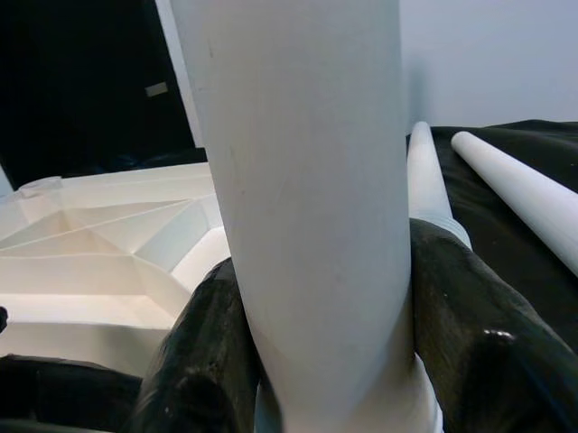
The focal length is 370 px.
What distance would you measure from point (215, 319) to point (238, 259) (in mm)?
11

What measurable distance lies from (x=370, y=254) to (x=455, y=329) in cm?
1.7

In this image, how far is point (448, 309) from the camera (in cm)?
6.0

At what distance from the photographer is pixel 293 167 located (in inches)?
2.21

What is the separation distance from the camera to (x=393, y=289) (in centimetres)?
6.5

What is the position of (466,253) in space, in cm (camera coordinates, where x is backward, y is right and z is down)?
(-6.8, 3.3, 0.8)

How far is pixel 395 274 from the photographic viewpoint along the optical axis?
64mm

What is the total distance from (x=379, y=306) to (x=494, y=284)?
0.02 meters

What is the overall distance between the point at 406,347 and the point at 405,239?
22 millimetres

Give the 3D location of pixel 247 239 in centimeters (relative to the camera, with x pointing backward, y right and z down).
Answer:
(-6.1, -0.7, 0.5)

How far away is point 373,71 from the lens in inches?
2.20

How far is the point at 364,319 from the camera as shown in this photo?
6.4 centimetres

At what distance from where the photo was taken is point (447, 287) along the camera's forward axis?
6.2 cm

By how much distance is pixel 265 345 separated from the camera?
68 mm

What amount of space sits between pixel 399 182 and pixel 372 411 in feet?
0.14

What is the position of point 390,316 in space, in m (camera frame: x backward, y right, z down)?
(-0.066, 0.018, 0.019)

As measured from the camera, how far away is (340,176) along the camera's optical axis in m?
0.06
